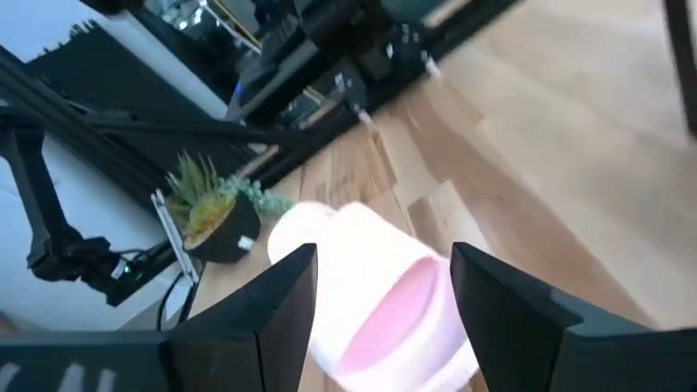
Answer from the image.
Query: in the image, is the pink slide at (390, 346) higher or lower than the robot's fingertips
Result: In the image, the pink slide at (390, 346) appears lower than the robot's fingertips.
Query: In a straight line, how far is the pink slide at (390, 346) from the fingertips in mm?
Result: 117 mm, roughly.
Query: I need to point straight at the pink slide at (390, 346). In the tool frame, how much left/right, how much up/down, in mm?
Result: It's 9 mm right and 97 mm down.
